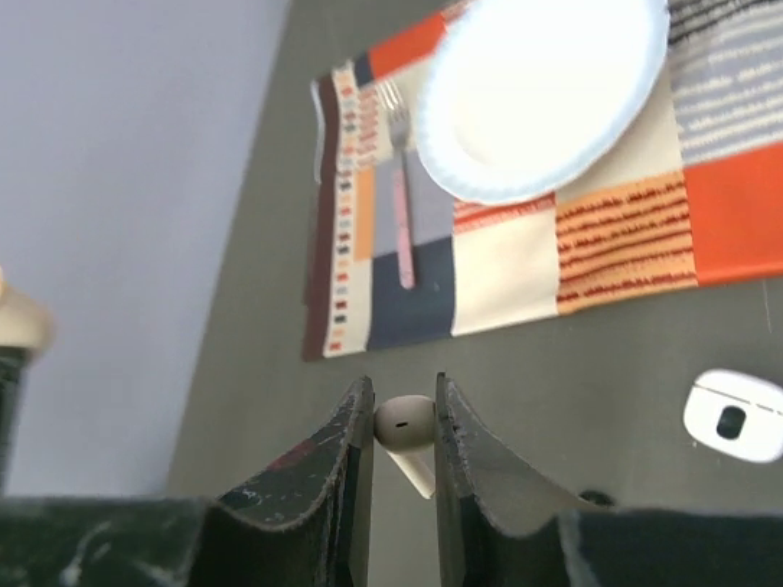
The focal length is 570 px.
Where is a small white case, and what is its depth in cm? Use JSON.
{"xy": [741, 414], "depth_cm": 30.2}
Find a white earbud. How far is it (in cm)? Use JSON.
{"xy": [404, 418], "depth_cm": 14.5}
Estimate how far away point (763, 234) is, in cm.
33.2
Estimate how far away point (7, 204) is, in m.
0.557
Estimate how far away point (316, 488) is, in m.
0.079
